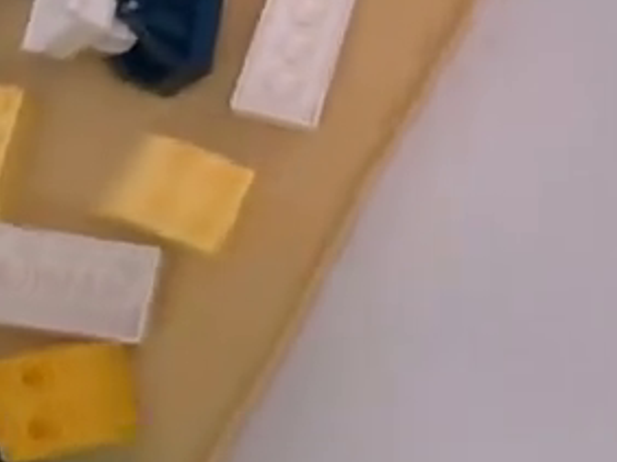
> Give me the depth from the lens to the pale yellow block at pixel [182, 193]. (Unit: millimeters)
288 millimetres.
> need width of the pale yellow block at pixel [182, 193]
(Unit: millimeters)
42 millimetres.
